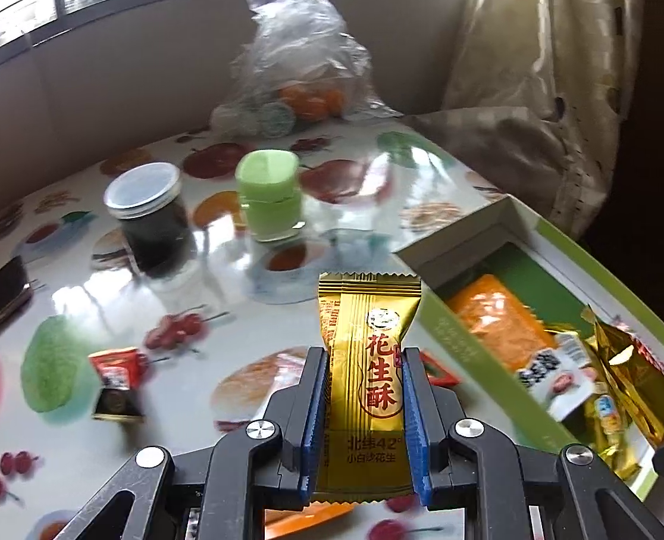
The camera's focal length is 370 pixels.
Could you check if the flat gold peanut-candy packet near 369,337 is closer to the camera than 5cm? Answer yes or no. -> no
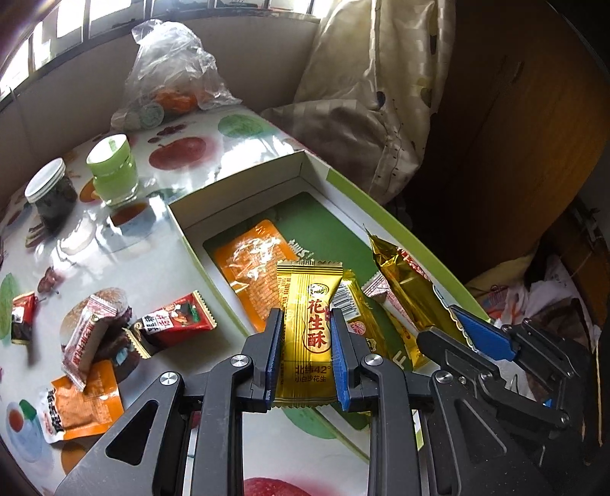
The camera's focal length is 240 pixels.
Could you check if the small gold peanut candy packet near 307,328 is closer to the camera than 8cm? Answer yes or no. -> no
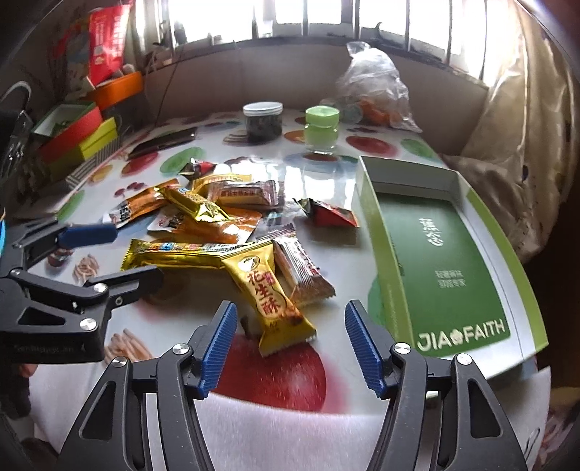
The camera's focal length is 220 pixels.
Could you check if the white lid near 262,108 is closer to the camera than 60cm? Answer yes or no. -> yes
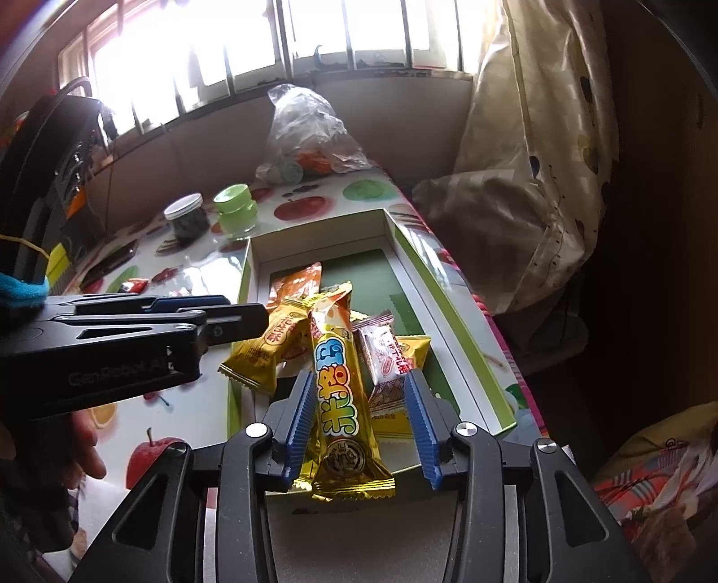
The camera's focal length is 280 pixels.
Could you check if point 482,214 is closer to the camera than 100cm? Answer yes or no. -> yes
